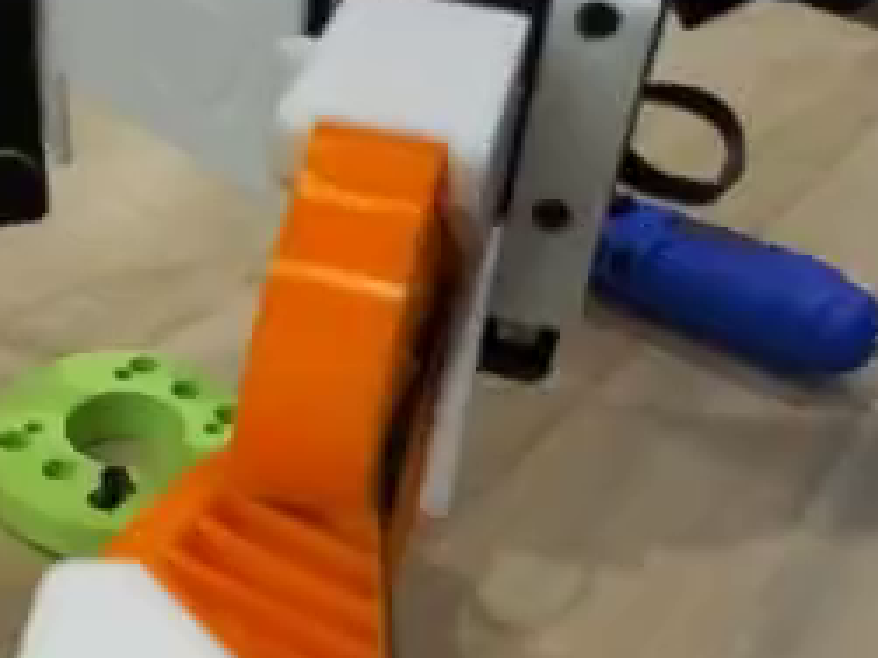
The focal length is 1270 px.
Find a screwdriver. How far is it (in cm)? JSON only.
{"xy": [715, 285], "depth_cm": 51.6}
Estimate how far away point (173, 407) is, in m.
0.419
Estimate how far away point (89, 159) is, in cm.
58.6
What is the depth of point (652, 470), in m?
0.465
